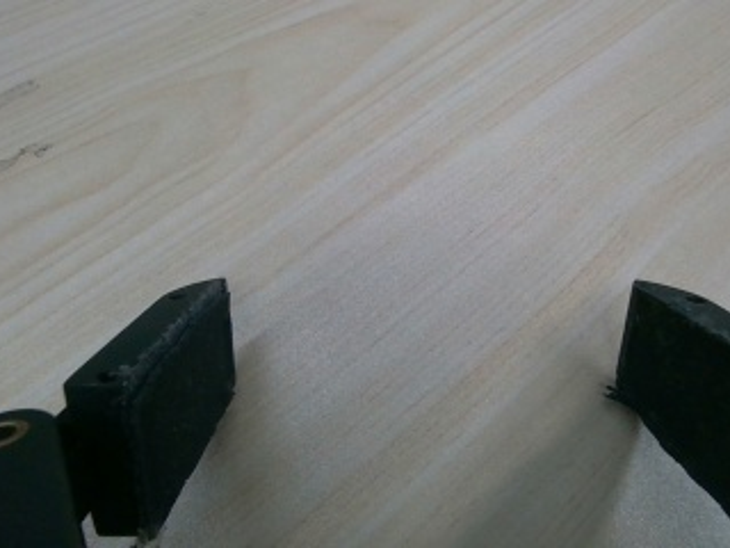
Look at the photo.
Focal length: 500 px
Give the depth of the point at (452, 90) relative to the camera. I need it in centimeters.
It's about 14.5 cm away.
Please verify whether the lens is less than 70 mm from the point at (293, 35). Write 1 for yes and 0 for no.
0
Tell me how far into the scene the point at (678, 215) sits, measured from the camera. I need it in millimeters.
The point at (678, 215) sits about 123 mm away.
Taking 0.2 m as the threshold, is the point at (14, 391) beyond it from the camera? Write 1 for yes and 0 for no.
0
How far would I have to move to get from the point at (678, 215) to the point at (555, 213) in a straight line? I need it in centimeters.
That's roughly 3.2 cm.
